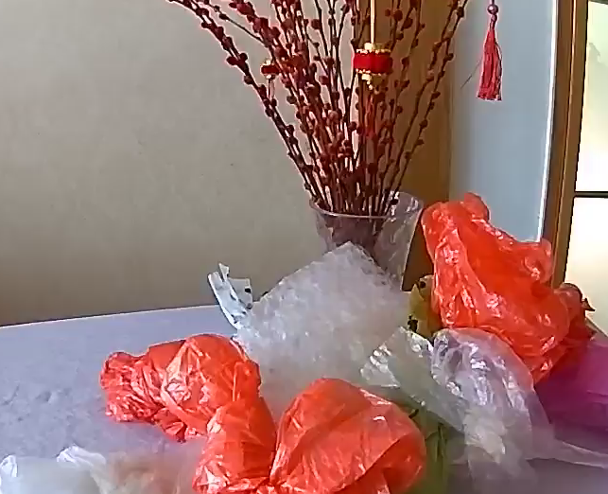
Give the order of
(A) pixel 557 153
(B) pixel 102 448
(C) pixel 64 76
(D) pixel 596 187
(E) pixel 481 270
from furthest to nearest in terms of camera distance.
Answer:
(D) pixel 596 187, (A) pixel 557 153, (C) pixel 64 76, (B) pixel 102 448, (E) pixel 481 270

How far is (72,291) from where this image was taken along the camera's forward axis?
3.438 ft

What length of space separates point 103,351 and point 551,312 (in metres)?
0.342

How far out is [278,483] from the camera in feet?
0.749

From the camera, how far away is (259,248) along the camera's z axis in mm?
1055

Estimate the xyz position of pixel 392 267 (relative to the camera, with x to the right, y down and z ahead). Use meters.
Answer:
(0.108, 0.024, 0.706)

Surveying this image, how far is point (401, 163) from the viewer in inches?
25.51

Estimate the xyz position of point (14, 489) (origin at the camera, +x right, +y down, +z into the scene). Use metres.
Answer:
(-0.138, 0.104, 0.228)

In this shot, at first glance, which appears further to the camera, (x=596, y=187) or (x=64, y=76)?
(x=596, y=187)

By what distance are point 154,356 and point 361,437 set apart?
0.510 ft

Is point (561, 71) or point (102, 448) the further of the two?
point (561, 71)

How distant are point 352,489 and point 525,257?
165 millimetres

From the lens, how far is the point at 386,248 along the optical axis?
2.268 ft

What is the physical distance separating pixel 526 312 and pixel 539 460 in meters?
0.088

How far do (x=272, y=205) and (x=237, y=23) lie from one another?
1.076 ft

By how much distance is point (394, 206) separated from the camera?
0.702m

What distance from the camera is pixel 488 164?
1025 millimetres

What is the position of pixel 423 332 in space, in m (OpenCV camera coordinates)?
(0.068, 0.049, 0.327)

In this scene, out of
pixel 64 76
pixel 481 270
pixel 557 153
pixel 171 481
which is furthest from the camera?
pixel 557 153

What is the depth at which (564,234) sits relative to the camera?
1063 millimetres

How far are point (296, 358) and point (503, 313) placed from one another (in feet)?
0.368

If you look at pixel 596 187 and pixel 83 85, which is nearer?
pixel 83 85

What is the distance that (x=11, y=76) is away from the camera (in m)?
0.911
